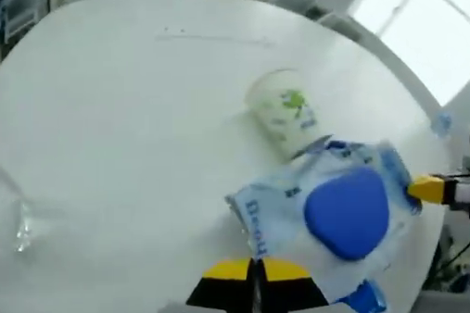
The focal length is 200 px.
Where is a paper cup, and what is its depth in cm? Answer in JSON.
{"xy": [276, 98], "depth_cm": 16.8}
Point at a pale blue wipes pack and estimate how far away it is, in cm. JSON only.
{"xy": [270, 206], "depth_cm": 12.4}
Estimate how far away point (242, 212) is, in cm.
11.9
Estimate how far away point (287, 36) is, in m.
0.456
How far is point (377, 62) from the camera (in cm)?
110.5
